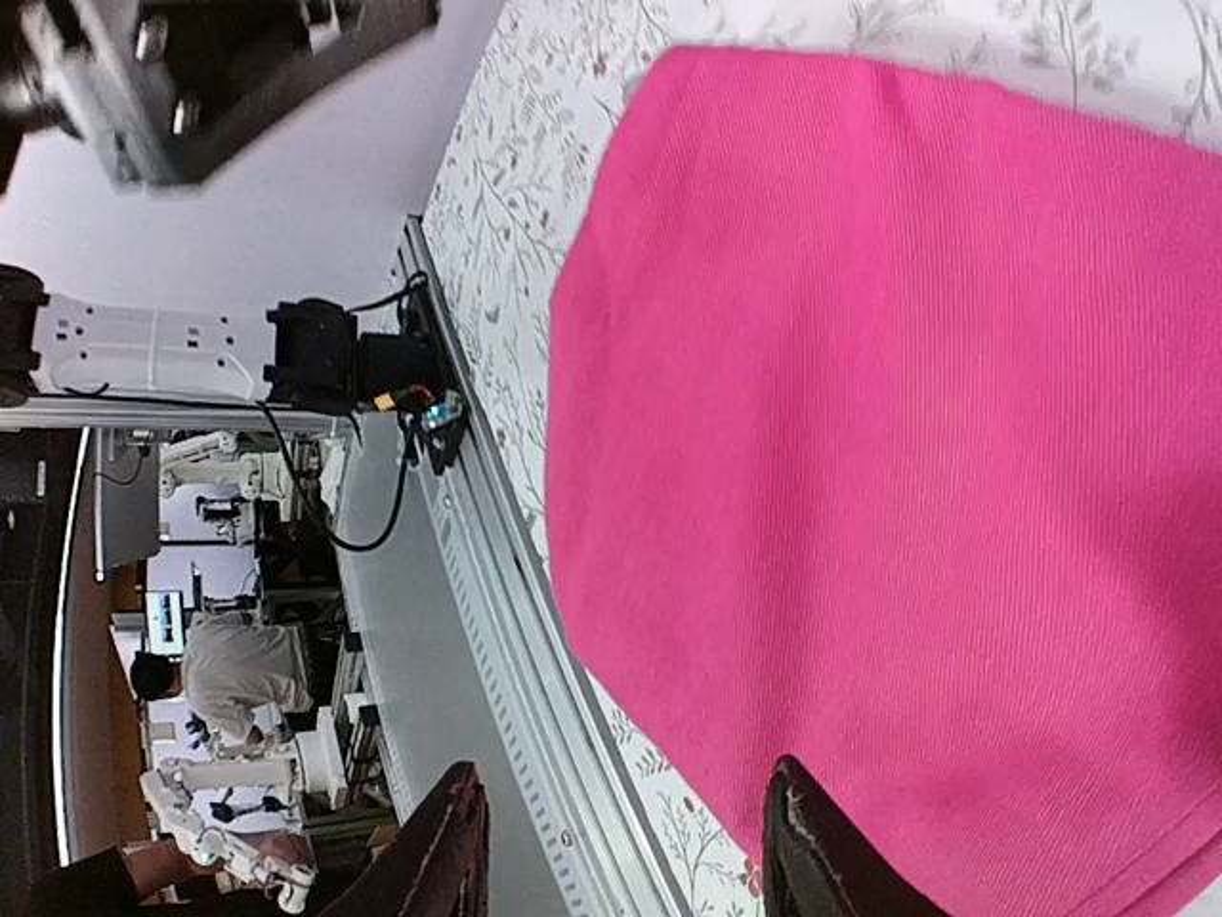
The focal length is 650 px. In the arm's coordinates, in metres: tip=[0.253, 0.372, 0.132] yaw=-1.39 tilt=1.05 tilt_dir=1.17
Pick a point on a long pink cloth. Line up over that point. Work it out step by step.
Long pink cloth: at (884, 444)
Spot straight below the gripper: (937, 662)
Error right in the picture ≈ -0.014 m
Error up in the picture ≈ 0.057 m
Picture right, in the arm's axes = (cos(yaw), sin(yaw)) = (cos(-1.39), sin(-1.39)) = (0.180, -0.984)
Picture up, in the arm's axes = (-sin(yaw), cos(yaw)) = (0.984, 0.180)
Move = error right × picture right + error up × picture up = -0.014 × (0.180, -0.984) + 0.057 × (0.984, 0.180) = (0.054, 0.024) m
Target = tip + move = (0.253, 0.372) + (0.054, 0.024) = (0.307, 0.396) m
Distance to move = √(0.054² + 0.024²) = 0.059 m
Lined up before moving (within 0.02 m)? 0.059 ≥ 0.02, so no
